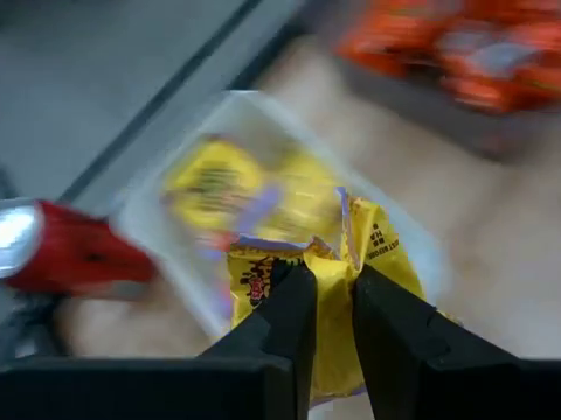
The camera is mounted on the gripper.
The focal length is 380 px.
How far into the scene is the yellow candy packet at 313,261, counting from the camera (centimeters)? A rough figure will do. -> 10 cm
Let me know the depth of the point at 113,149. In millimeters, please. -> 1619 mm
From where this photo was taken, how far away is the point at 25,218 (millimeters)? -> 256 mm
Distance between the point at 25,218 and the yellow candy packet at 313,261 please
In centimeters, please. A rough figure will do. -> 23 cm
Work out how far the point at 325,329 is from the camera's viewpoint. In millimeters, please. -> 98 mm
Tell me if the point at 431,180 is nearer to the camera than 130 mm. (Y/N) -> N
